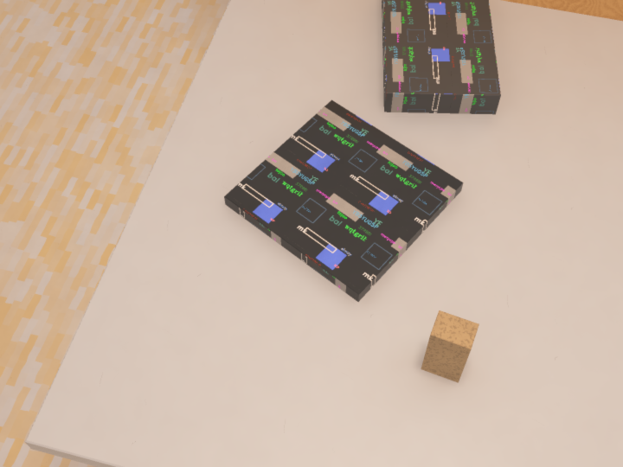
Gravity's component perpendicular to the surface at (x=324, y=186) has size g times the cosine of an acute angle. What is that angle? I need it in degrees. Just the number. 0
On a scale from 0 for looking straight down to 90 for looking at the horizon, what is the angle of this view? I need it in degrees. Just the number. 33
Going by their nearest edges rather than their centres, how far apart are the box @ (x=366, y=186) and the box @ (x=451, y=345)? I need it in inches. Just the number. 4.1
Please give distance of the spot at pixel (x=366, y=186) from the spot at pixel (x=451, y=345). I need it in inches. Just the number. 11.5
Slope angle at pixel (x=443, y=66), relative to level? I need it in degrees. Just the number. 0
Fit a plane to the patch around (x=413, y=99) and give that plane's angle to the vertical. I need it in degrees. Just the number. 0
